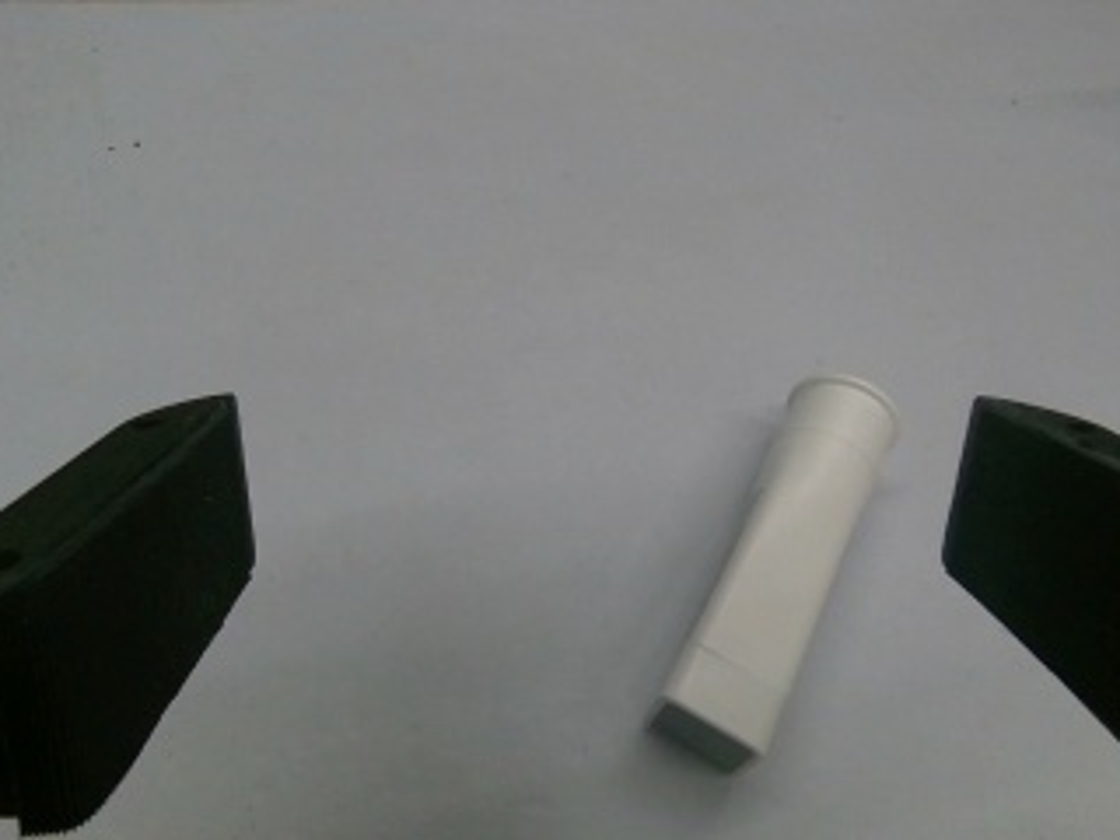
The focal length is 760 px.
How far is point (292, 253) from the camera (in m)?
0.225
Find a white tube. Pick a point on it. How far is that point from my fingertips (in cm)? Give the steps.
Where the fingertips would meet: at (617, 434), depth ≈ 11.2 cm
White tube: at (778, 568), depth ≈ 15.2 cm
Forward = object depth - fingertip depth = 15.2 - 11.2 = 4.0 cm
Right of the fingertips ≈ 3.6 cm
Down from the fingertips ≈ 2.8 cm
Distance = √(forward² + right² + down²) = √(4.0² + 3.6² + 2.8²) = 6.1 cm
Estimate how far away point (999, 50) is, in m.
0.358
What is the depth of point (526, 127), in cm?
27.8
